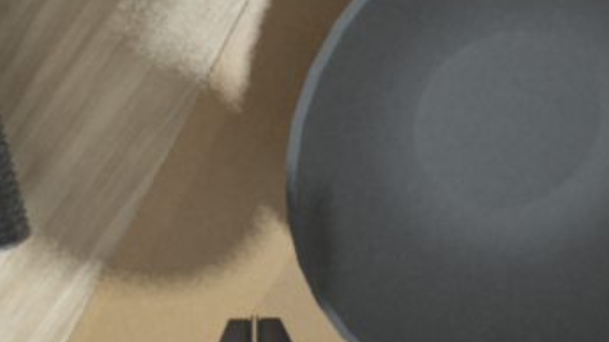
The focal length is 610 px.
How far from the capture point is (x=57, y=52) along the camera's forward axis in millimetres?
209

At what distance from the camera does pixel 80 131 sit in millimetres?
221

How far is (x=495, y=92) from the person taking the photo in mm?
223

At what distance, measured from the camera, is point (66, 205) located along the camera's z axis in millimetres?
231

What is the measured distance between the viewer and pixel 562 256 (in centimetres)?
24.0

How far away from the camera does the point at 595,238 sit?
23.9 cm
